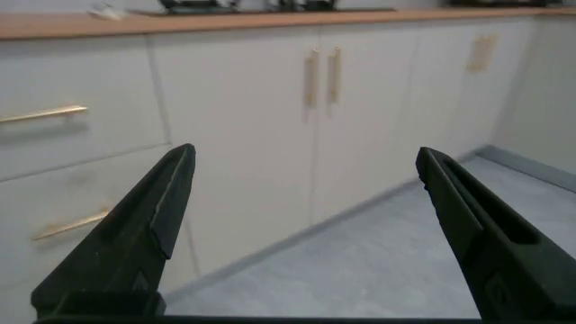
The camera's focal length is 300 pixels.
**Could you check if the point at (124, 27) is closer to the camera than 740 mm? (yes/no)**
Yes.

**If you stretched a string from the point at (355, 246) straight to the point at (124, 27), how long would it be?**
974 mm.

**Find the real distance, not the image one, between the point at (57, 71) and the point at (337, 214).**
954 mm.

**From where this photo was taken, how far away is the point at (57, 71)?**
470 mm.

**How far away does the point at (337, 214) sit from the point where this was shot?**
1150 mm.

